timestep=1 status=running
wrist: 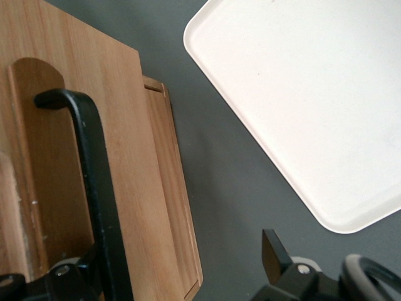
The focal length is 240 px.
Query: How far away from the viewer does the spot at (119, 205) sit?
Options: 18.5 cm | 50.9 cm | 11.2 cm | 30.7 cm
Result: 18.5 cm
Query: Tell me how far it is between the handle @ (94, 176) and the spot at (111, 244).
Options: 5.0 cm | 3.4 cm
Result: 3.4 cm
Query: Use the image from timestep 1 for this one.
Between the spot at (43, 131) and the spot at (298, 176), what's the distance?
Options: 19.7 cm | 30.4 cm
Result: 30.4 cm
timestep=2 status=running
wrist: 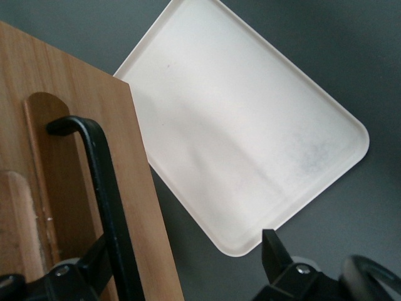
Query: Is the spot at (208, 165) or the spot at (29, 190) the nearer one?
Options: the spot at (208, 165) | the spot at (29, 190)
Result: the spot at (29, 190)
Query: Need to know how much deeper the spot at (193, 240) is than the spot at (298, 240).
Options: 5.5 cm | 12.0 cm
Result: 5.5 cm
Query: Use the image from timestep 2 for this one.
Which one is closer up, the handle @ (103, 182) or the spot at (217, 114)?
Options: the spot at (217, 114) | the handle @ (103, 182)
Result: the handle @ (103, 182)
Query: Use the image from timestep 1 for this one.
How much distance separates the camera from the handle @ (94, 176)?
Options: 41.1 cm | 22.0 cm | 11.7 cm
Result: 11.7 cm
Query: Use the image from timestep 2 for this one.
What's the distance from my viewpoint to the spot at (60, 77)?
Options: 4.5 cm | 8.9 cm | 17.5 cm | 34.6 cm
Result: 17.5 cm
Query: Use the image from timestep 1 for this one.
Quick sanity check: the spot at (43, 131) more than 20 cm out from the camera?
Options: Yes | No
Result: No
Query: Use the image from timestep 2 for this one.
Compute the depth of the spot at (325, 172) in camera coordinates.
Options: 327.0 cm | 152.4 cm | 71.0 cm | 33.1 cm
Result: 33.1 cm
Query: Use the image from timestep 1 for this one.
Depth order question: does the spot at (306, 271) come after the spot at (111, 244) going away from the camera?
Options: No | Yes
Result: No
